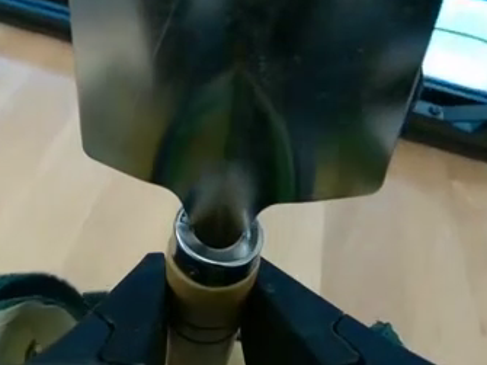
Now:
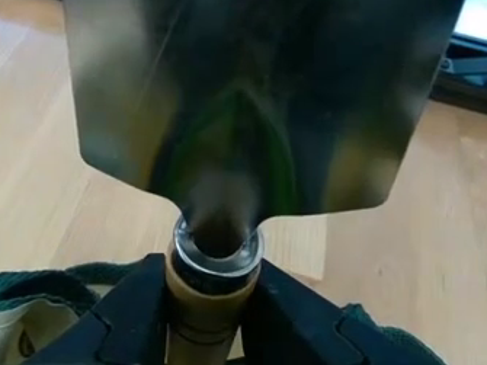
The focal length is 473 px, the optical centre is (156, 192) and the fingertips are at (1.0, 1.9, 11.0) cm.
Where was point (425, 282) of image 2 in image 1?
[419, 325]
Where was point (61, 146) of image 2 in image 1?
[63, 179]
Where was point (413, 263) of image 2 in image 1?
[407, 306]
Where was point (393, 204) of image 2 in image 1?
[386, 244]
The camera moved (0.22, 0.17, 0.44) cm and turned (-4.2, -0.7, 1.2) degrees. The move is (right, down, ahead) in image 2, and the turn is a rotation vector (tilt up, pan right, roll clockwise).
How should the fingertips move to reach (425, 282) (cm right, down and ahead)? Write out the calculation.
In image 1: (419, 325)
Lens distortion: small
Corrected for the turn = (419, 325) rotated by (4.2, 0.7, -1.2) degrees = (424, 284)
Parallax in y = 284 - 282 = 2 px, too small to triangulate
Depth ≈ 26.2 cm
Right of the camera ≈ 15.0 cm
Down from the camera ≈ 5.1 cm
Offset = (right, down, depth) - fingertips = (15.0, 5.1, 26.2) - (1.0, 1.9, 11.0) = (14.0, 3.2, 15.2) cm
Would closing now pinch that exact spot? no
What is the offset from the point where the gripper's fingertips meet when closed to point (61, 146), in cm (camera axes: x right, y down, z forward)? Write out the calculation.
In image 1: (63, 179)
Lens distortion: small
Corrected for the turn = (63, 179) rotated by (4.2, 0.7, -1.2) degrees = (68, 146)
Parallax in x = 68 - 61 = 7 px, too small to triangulate
Depth ≈ 29.2 cm
Right of the camera = (x - centre x) · depth / focal length = (61 - 156) · 29.2 / 473 = -5.9 cm
Down from the camera = (y - centre y) · depth / focal length = (146 - 192) · 29.2 / 473 = -2.8 cm
Offset = (right, down, depth) - fingertips = (-5.9, -2.8, 29.2) - (1.0, 1.9, 11.0) = (-6.9, -4.7, 18.2) cm
Would closing now pinch that exact spot? no
